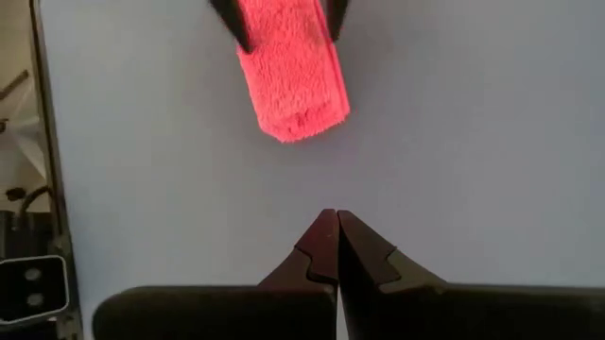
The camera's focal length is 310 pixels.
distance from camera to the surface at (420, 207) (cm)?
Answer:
22.5 cm.
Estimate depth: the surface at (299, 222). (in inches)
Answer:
9.8 in.
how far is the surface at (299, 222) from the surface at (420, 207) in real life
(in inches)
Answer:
3.7 in.
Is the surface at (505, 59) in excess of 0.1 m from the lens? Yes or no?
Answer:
Yes.
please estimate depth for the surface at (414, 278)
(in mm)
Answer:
60 mm.
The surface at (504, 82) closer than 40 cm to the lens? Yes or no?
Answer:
Yes.
